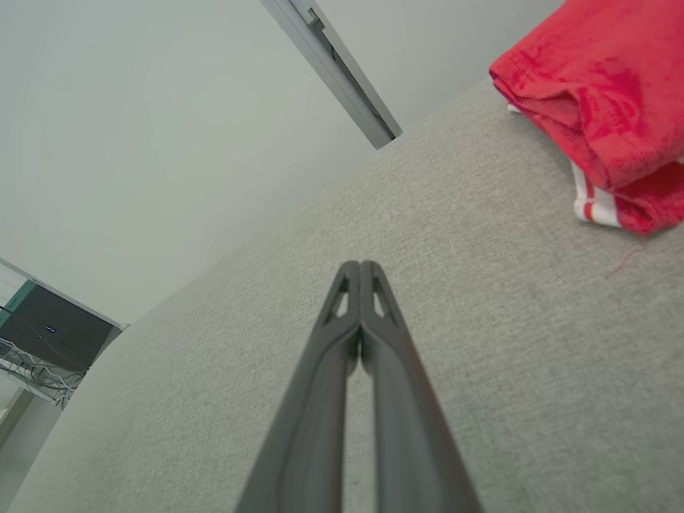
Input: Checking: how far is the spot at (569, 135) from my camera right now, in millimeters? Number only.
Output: 162
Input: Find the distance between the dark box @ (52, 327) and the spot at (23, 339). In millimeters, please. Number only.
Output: 156
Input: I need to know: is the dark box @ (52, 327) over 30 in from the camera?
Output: yes
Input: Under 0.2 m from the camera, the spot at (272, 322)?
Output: no
